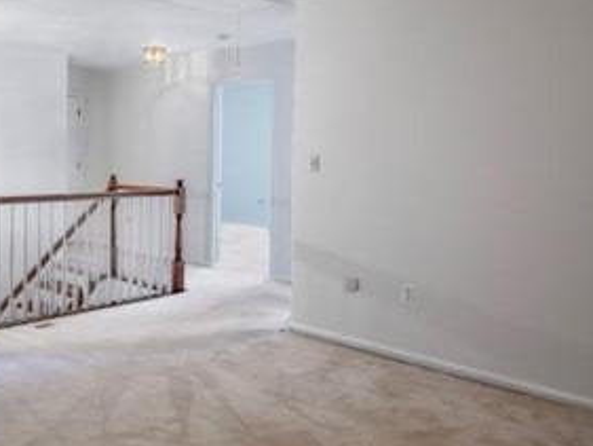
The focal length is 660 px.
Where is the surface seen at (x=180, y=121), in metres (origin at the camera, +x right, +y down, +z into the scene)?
(-1.39, -1.21, 7.62)

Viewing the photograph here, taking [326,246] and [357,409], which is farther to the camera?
[326,246]

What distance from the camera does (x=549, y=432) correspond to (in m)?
3.45

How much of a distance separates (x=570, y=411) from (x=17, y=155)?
5906mm

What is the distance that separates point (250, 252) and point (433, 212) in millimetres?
4358

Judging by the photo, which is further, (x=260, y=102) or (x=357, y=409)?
(x=260, y=102)

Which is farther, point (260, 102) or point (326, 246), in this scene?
point (260, 102)

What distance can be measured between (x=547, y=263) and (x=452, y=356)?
79 centimetres

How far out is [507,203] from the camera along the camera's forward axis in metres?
3.97

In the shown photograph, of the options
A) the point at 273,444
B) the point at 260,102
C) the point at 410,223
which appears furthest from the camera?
the point at 260,102

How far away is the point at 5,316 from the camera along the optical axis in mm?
6734

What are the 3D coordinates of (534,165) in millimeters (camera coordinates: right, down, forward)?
(1256, -324, 3862)

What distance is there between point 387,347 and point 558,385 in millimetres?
981

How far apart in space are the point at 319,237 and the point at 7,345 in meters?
2.23

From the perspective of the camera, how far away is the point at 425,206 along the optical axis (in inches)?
167

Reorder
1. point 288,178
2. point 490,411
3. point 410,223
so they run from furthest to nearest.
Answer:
point 288,178
point 410,223
point 490,411

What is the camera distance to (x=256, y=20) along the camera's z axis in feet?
19.0

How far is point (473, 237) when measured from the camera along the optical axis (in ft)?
13.4

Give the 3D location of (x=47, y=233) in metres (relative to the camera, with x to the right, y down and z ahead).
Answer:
(-2.87, 0.13, 7.22)

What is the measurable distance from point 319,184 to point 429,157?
0.82 m

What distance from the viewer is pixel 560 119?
3.77 meters

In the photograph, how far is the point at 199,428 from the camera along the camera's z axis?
3091 mm

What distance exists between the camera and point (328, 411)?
344cm
